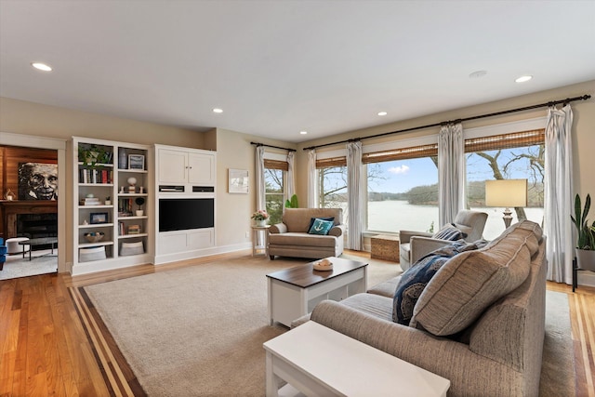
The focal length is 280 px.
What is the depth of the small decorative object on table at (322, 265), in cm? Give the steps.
Edge pixels: (312, 265), (332, 265)
Actual size ≈ 20.1 cm
Apparent size = 332 − 312 = 20 px
Depth = focal length × actual size / apparent size = 280 × 20.1 / 20 = 281.4 cm
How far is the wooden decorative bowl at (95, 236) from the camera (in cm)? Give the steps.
Edge pixels: (84, 237), (104, 235)
Actual size ≈ 33.0 cm
Apparent size = √((104 − 84)² + (237 − 235)²) = 20 px
Depth = focal length × actual size / apparent size = 280 × 33.0 / 20 = 462.0 cm
